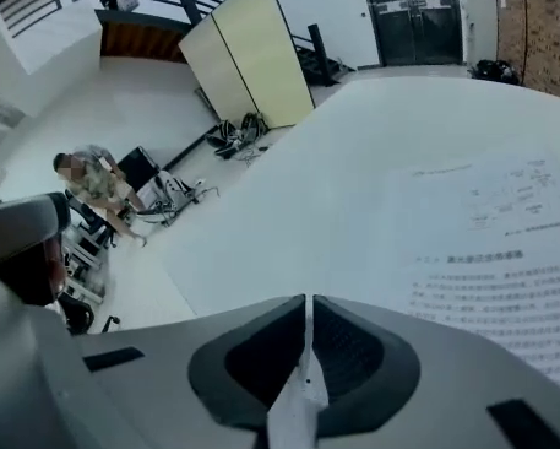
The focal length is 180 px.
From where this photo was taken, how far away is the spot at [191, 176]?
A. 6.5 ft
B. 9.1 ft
B

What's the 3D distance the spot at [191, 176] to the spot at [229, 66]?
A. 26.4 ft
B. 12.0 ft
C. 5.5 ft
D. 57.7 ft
C

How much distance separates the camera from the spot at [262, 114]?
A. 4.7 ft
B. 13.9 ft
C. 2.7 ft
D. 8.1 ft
D

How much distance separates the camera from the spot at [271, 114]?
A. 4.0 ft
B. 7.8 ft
B

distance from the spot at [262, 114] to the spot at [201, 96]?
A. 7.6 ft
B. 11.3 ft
A

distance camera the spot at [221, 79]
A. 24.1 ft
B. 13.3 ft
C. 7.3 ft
C

